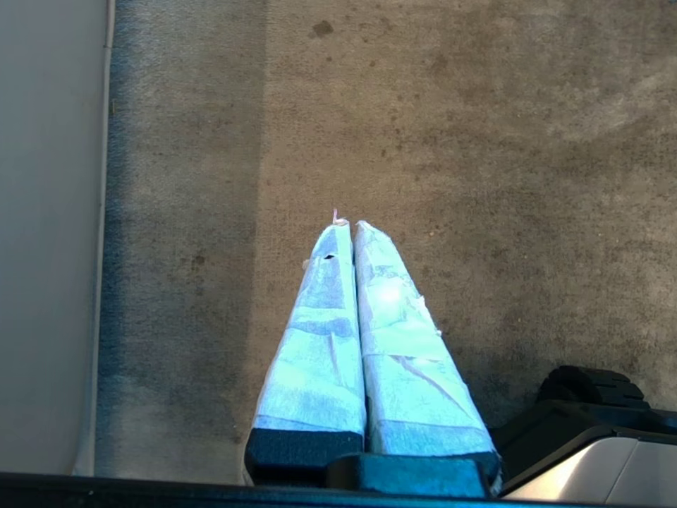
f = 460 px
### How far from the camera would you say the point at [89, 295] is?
~0.39 meters

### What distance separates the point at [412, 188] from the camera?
~0.60 meters

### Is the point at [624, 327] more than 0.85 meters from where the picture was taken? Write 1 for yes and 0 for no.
0

